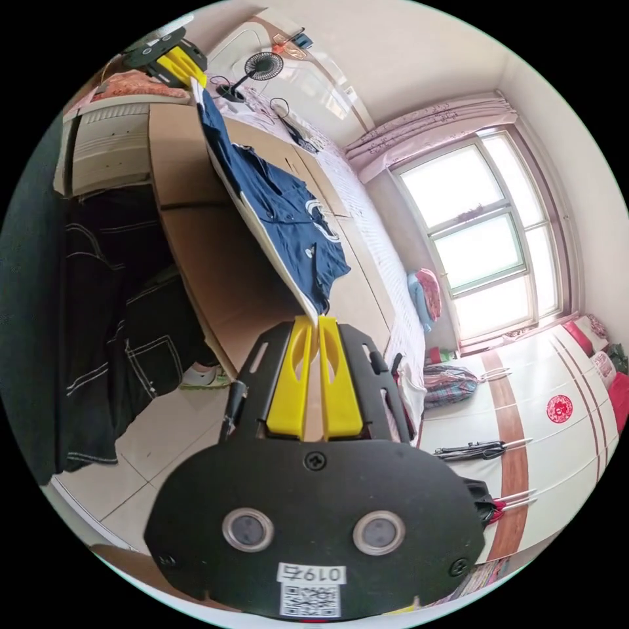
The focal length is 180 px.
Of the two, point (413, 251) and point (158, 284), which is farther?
point (413, 251)

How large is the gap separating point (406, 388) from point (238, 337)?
1077mm

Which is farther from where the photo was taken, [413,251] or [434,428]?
[413,251]

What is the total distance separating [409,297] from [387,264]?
79.3 centimetres

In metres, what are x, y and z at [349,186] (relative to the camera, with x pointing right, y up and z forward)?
(0.419, 1.679, 1.961)

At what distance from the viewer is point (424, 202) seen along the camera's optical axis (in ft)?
9.181

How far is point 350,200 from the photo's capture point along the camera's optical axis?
173.9 centimetres

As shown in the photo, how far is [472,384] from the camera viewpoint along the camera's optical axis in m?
2.163

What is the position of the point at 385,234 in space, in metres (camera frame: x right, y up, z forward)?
(1.122, 1.370, 2.693)

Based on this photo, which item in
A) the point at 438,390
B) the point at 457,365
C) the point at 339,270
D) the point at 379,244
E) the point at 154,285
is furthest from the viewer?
the point at 457,365

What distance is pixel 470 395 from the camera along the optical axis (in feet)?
6.914

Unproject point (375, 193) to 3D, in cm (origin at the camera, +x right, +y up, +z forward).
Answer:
(107.2, 229.4, 281.9)

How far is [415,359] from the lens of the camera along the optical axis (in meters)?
1.861

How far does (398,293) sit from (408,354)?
0.759 metres

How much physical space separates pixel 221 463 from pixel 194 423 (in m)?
1.165

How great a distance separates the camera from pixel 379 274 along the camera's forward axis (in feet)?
4.890

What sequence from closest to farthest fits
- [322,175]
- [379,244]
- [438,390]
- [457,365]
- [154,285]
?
[154,285] → [322,175] → [379,244] → [438,390] → [457,365]

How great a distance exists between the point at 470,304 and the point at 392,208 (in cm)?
259.7

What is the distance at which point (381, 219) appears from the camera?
293.5 cm

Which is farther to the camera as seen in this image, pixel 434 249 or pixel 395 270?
pixel 434 249

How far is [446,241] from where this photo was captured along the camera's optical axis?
2.955 meters

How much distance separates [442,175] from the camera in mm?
2376

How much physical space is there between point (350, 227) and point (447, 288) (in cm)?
303.0
